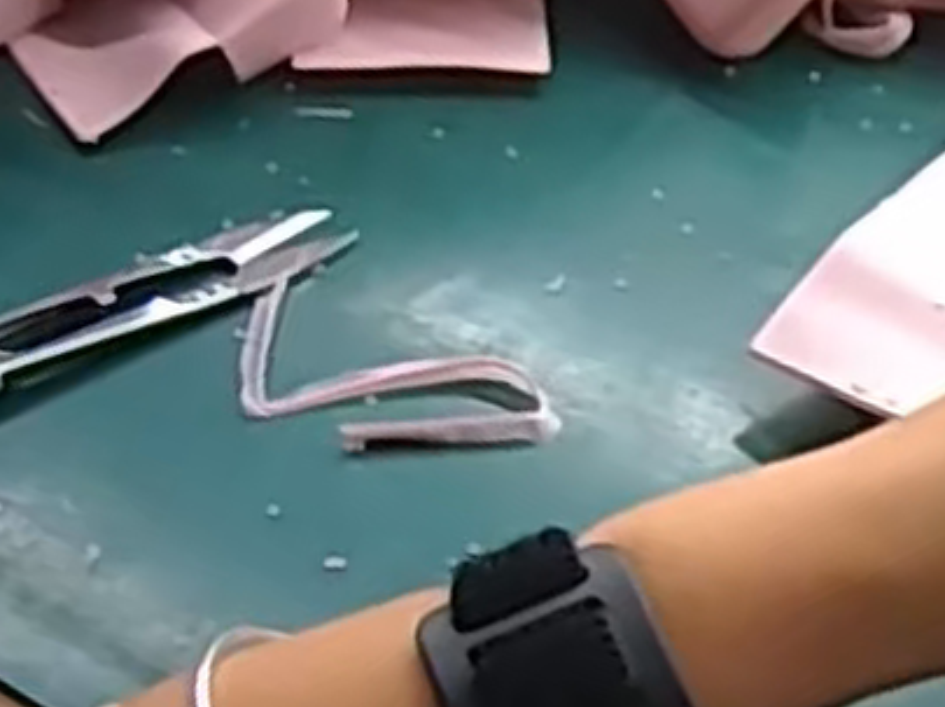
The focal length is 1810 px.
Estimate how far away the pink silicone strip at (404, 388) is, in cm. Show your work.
Edge pixels: (242, 330), (553, 437)
Physical size ≈ 7.5 cm
Apparent size = √((553 - 242)² + (437 - 330)²) = 329 px
Depth = focal length × physical size / apparent size = 1810 × 7.5 / 329 = 41.3 cm
